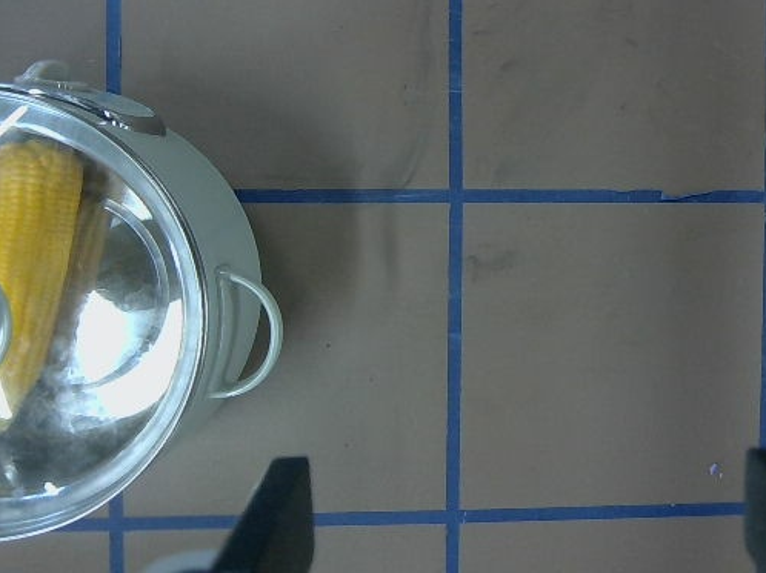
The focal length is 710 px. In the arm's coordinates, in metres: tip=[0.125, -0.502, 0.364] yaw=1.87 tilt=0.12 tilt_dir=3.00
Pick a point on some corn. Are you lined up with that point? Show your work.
Corn: pixel (37, 177)
Going straight down, the gripper lands at: (461, 293)
Gap right in the picture ~ -0.250 m
Gap up in the picture ~ 0.082 m
Picture right, in the arm's axes = (cos(yaw), sin(yaw)) = (cos(1.87), sin(1.87)) = (-0.295, 0.956)
Picture up, in the arm's axes = (-sin(yaw), cos(yaw)) = (-0.956, -0.295)
Move = gap right * picture right + gap up * picture up = -0.250 * (-0.295, 0.956) + 0.082 * (-0.956, -0.295) = (-0.005, -0.263) m
Goal = tip + move = (0.125, -0.502) + (-0.005, -0.263) = (0.120, -0.765) m
Distance to move = sqrt((-0.005)**2 + (-0.263)**2) = 0.263 m
Lined up (within 0.02 m)? 0.263 >= 0.02, so no
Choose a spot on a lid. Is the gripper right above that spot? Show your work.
Lid: pixel (88, 295)
Going straight down, the gripper lands at: (461, 293)
Gap right in the picture ~ -0.243 m
Gap up in the picture ~ 0.008 m
Picture right, in the arm's axes = (cos(yaw), sin(yaw)) = (cos(1.87), sin(1.87)) = (-0.295, 0.956)
Picture up, in the arm's axes = (-sin(yaw), cos(yaw)) = (-0.956, -0.295)
Move = gap right * picture right + gap up * picture up = -0.243 * (-0.295, 0.956) + 0.008 * (-0.956, -0.295) = (0.064, -0.235) m
Goal = tip + move = (0.125, -0.502) + (0.064, -0.235) = (0.189, -0.737) m
Distance to move = sqrt(0.064**2 + (-0.235)**2) = 0.244 m
Lined up (within 0.02 m)? 0.244 >= 0.02, so no
